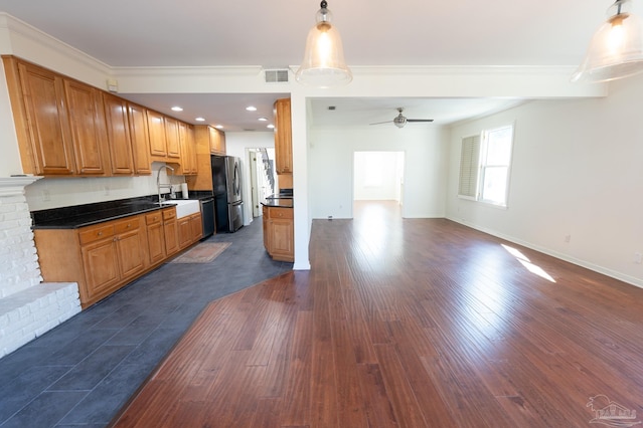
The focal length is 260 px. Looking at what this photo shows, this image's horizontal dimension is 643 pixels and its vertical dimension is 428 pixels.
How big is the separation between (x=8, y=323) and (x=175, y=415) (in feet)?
5.90

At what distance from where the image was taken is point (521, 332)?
228cm

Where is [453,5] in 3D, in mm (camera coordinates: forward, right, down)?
(2145, 1090, -1727)

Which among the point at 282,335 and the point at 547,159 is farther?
the point at 547,159

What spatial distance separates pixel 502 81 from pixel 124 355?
16.9 feet

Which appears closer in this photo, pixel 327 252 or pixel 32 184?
pixel 32 184

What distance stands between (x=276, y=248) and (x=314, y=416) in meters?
2.81

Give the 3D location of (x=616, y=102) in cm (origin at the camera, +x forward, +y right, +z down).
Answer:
(341, 387, -146)

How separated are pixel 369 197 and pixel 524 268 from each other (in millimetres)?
8345

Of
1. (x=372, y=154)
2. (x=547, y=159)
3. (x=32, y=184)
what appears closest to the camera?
(x=32, y=184)

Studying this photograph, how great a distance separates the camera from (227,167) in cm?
579

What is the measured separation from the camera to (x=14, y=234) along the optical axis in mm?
2452

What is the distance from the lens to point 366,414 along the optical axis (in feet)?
4.95

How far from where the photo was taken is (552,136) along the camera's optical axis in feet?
13.9

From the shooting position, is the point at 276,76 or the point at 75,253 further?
the point at 276,76

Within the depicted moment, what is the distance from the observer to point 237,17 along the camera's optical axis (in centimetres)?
228

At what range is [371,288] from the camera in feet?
10.4

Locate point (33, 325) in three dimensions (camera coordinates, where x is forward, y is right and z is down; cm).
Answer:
(227, -254, 98)

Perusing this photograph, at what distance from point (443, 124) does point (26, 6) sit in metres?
7.59

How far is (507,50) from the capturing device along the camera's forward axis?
2966 millimetres

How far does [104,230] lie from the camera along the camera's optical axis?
9.65ft

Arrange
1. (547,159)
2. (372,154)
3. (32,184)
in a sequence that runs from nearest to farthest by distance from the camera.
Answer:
1. (32,184)
2. (547,159)
3. (372,154)

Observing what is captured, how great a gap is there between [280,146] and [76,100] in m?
2.36
